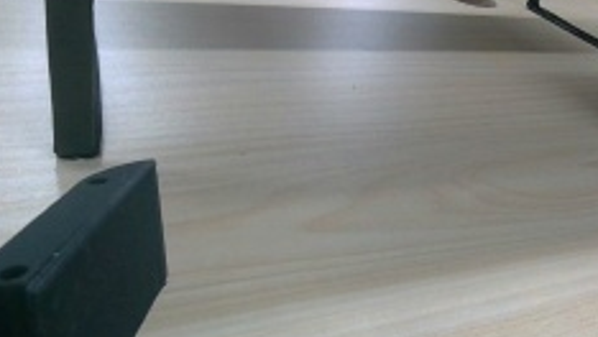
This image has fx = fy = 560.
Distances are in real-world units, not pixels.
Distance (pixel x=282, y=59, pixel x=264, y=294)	20.4 centimetres.
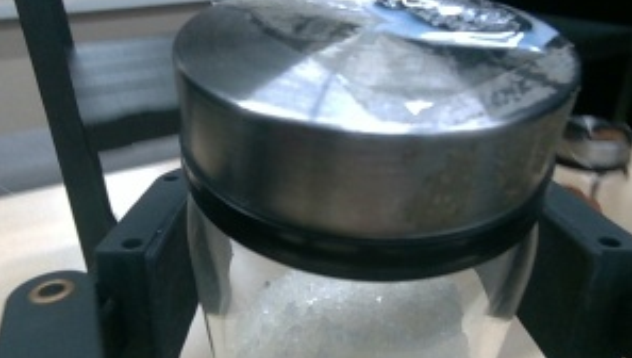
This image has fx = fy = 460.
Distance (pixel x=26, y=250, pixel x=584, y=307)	43.4 centimetres.
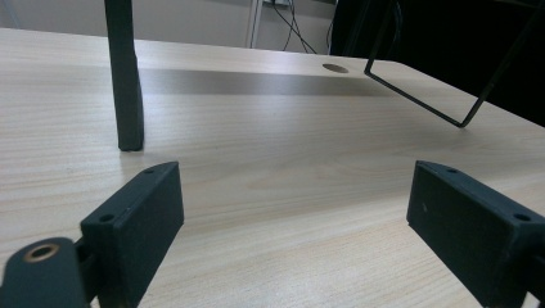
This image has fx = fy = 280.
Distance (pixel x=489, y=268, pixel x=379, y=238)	13.2 centimetres.
